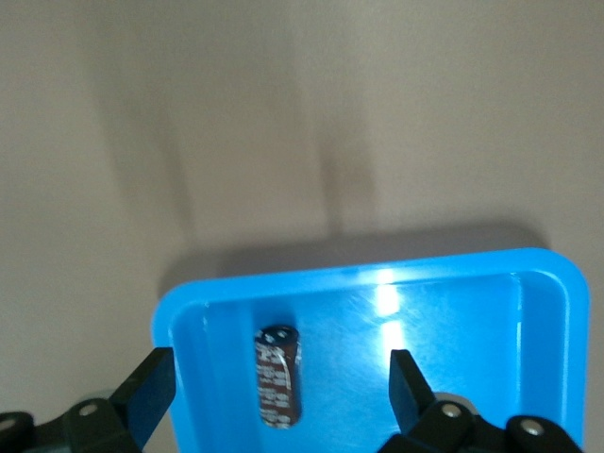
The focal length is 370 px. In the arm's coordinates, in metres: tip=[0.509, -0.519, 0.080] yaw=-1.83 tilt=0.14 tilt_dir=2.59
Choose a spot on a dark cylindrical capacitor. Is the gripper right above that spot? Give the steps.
Dark cylindrical capacitor: at (277, 344)
Going straight down, the gripper lands at: (294, 294)
Offset right in the image: about -0.009 m
Offset up in the image: about -0.023 m
Image right, in the arm's axes = (cos(yaw), sin(yaw)) = (cos(-1.83), sin(-1.83)) = (-0.256, -0.967)
Image up, in the arm's axes = (-sin(yaw), cos(yaw)) = (0.967, -0.256)
Move = offset right * image right + offset up * image up = -0.009 * (-0.256, -0.967) + (-0.023) * (0.967, -0.256) = (-0.020, 0.015) m
Target = tip + move = (0.509, -0.519) + (-0.020, 0.015) = (0.489, -0.504) m
Distance to move = sqrt((-0.020)^2 + 0.015^2) = 0.025 m
Lined up (within 0.02 m)? 0.025 >= 0.02, so no
